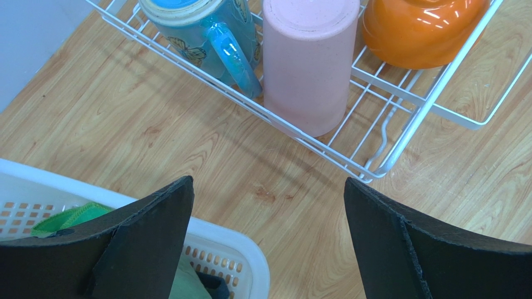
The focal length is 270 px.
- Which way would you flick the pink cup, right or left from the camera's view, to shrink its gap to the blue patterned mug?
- left
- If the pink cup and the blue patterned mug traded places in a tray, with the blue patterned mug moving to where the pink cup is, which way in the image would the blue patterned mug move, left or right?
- right
